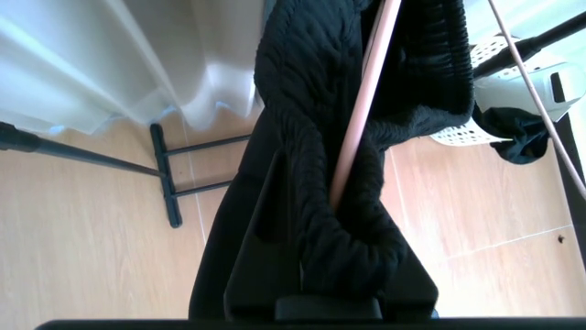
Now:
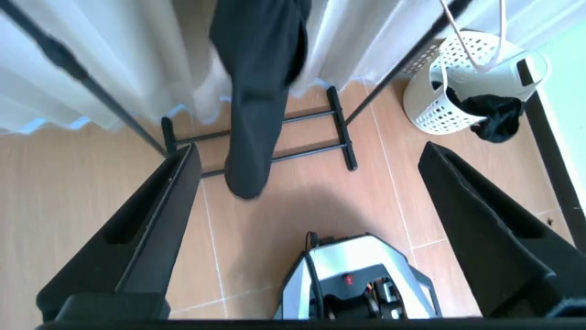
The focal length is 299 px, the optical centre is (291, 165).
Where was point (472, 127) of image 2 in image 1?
[491, 143]
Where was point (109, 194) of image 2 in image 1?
[94, 207]
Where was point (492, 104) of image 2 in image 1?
[518, 123]
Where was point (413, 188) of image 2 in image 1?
[422, 203]
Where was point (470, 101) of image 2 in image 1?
[492, 113]
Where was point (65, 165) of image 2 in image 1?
[44, 174]
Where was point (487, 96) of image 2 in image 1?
[513, 111]
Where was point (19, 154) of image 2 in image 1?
out of view
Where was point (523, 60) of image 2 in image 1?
[556, 74]
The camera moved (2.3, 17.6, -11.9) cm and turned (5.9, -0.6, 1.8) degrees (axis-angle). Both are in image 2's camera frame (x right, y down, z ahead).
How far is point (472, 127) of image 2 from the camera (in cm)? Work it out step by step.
Match in image 1: (491, 143)
Lens distortion: small
Corrected for the turn = (491, 143) rotated by (-5.9, 0.6, -1.8) degrees = (495, 167)
Disparity in y = 167 − 127 = 40 px
Pixels from centre = 167 − 165 = 2 px
Depth = (focal length × move down − pixels from centre × move ahead) / disparity = (299 × 17.6 − 2 × (-11.9)) / 40 = (5262.4 − (-23.8)) / 40 = 5286.2 / 40 = 132.2 cm
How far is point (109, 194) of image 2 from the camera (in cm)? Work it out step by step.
Match in image 1: (94, 207)
Lens distortion: small
Corrected for the turn = (94, 207) rotated by (-5.9, 0.6, -1.8) degrees = (96, 245)
Disparity in y = 245 − 194 = 51 px
Pixels from centre = 245 − 165 = 80 px
Depth = (focal length × move down − pixels from centre × move ahead) / disparity = (299 × 17.6 − 80 × (-11.9)) / 51 = (5262.4 − (-952)) / 51 = 6214.4 / 51 = 121.9 cm
